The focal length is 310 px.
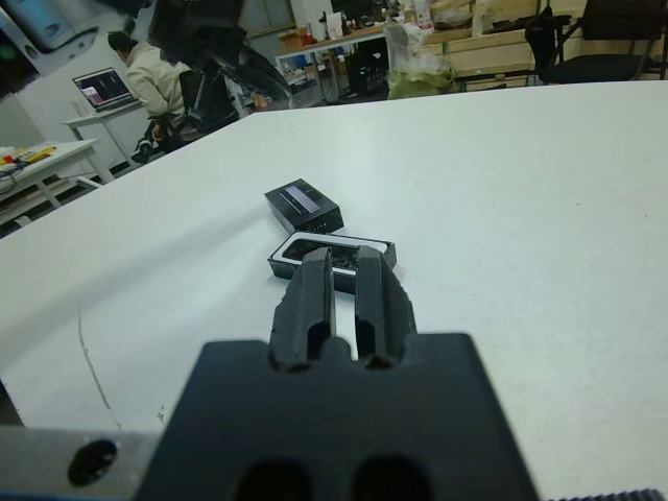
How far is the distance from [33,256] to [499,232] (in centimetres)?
63.6

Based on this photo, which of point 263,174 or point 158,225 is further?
point 263,174

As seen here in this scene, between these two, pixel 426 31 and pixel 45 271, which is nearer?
pixel 45 271

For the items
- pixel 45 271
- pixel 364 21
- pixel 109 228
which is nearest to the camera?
pixel 45 271

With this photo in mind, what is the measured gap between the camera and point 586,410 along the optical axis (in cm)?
15.3

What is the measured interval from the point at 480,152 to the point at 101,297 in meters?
0.479

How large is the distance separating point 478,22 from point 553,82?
988 mm

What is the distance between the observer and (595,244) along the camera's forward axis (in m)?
0.237

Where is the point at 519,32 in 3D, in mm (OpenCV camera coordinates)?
(1194, -1610, 2085)

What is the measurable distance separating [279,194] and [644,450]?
37.0 cm

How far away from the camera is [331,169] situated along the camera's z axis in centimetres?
46.9

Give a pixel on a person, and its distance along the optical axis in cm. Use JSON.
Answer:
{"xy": [151, 82], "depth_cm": 194.4}

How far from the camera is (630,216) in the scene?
0.252 m

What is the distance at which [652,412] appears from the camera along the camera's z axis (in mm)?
144

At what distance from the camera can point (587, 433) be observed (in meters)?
0.145

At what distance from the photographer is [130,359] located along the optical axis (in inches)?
9.78

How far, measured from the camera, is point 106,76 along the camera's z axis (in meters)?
2.351

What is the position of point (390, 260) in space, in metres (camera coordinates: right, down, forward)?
(0.038, -0.006, 0.258)
